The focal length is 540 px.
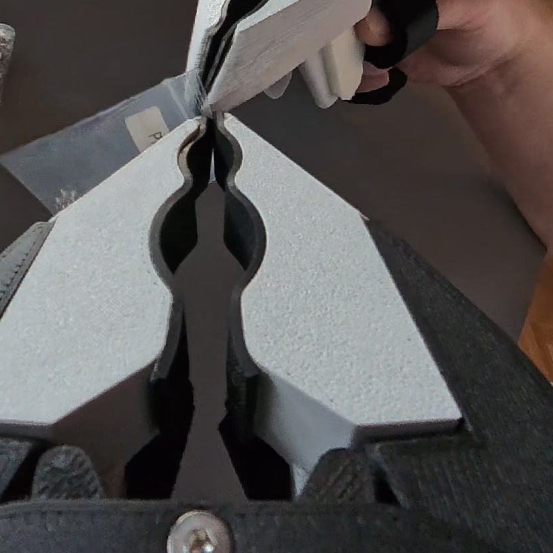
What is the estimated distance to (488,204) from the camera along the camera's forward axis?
1.122 ft

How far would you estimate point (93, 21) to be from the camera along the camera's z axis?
21.1cm

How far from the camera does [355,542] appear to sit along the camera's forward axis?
0.057 meters

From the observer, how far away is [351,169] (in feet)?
0.911
